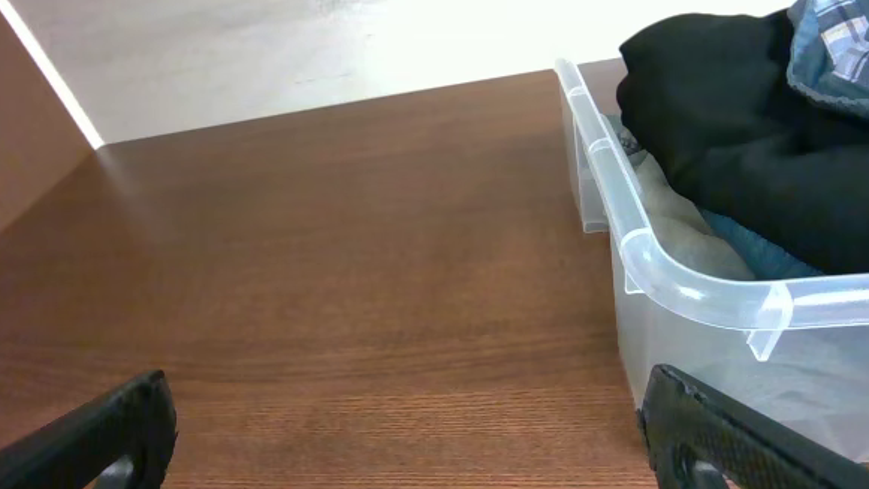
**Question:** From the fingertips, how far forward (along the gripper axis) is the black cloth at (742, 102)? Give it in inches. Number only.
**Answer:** 7.0

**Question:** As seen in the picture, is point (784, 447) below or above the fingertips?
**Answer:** below

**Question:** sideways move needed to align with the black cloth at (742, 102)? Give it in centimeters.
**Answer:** right by 16.9

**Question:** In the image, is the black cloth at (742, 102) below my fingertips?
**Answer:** no

